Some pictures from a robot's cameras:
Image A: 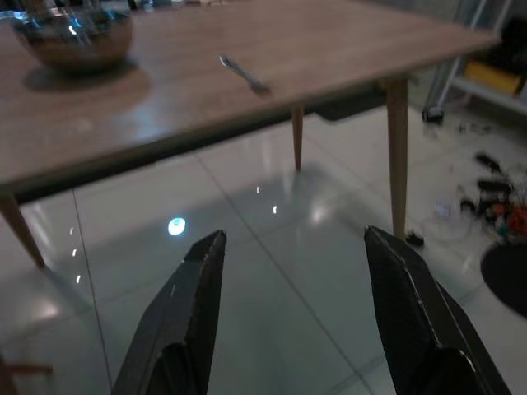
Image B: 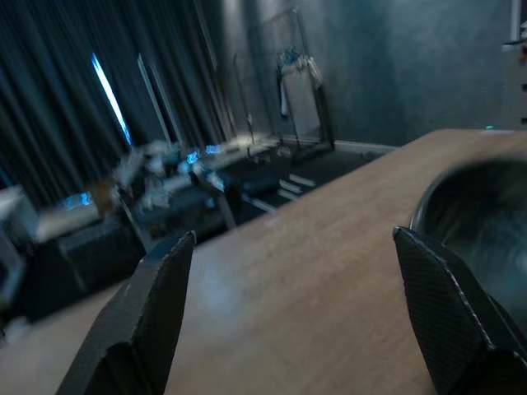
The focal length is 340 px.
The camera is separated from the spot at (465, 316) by 2.8in.
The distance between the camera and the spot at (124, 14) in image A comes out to 21.0in.
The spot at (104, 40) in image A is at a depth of 18.7in.
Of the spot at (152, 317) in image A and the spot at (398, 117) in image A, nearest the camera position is the spot at (152, 317) in image A.
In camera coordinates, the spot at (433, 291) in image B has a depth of 3.3in.
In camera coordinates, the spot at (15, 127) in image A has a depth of 15.0in.
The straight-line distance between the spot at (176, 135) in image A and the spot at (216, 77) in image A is 5.6in.
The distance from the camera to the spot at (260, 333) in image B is 12.9in.
